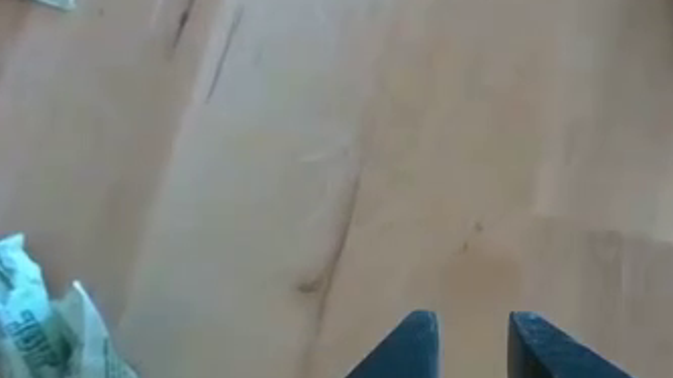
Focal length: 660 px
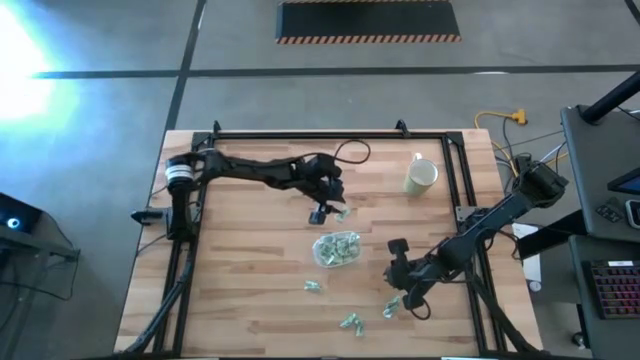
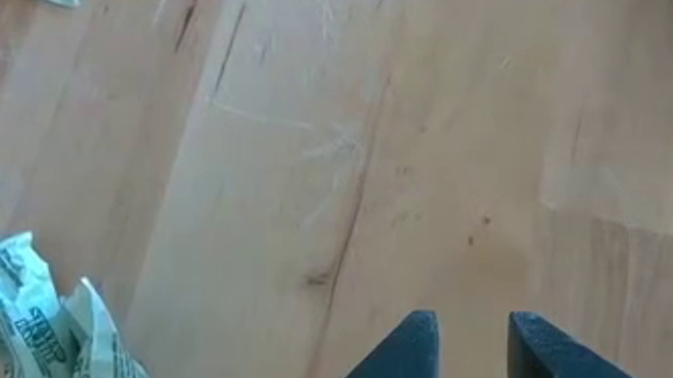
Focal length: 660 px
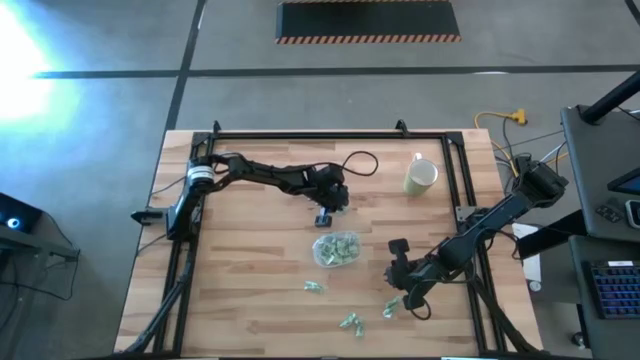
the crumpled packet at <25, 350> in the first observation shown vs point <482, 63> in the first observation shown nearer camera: The crumpled packet at <25, 350> in the first observation shown
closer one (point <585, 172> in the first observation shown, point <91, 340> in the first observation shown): Point <91, 340> in the first observation shown
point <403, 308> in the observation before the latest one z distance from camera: 155 millimetres
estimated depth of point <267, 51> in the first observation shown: 175 millimetres
